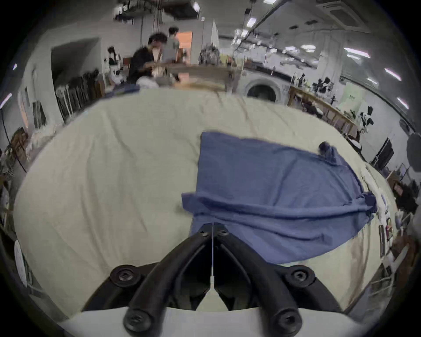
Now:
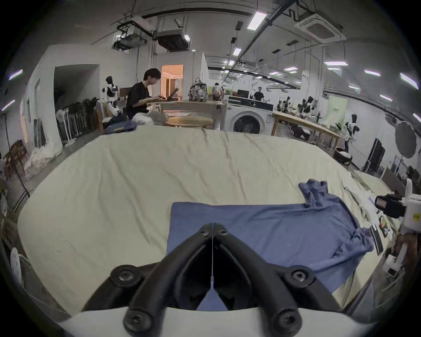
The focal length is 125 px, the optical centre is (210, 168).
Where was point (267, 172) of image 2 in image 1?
[293, 143]
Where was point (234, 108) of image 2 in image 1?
[250, 75]
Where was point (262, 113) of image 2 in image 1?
[279, 83]
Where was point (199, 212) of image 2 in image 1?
[219, 185]
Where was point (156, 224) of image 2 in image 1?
[159, 202]
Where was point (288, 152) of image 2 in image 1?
[310, 127]
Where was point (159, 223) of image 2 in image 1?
[164, 201]
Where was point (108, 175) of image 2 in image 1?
[103, 140]
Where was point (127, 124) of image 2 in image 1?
[130, 87]
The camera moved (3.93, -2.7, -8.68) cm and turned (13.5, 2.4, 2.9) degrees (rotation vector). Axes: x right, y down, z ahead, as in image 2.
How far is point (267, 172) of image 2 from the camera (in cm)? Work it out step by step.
Match in image 1: (293, 143)
Lens distortion: too large to triangulate
Depth by eye ≈ 49.4 cm
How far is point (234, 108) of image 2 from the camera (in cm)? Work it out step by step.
Match in image 1: (250, 75)
Lens distortion: too large to triangulate
Depth by eye ≈ 134.1 cm
